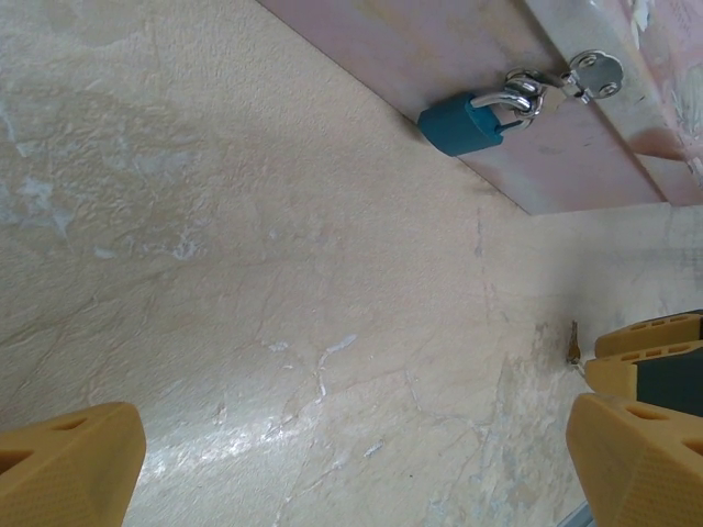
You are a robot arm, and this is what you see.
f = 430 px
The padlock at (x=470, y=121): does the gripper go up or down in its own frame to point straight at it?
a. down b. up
b
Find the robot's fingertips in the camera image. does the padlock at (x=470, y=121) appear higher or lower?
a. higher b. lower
a
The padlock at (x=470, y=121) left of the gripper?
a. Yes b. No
b
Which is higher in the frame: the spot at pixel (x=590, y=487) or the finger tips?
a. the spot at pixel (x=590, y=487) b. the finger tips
b
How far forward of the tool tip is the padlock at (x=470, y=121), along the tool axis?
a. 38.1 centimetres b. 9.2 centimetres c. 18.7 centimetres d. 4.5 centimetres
b
